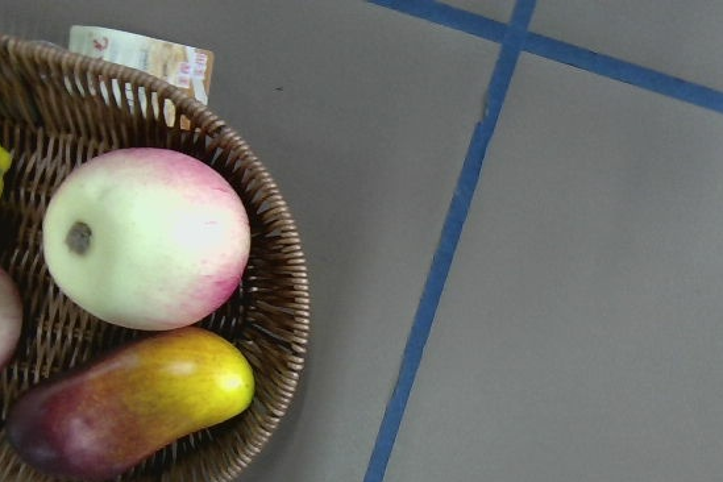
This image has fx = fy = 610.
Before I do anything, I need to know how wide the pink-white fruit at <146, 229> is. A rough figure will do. around 85 mm
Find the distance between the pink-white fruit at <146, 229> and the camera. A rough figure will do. around 247 mm
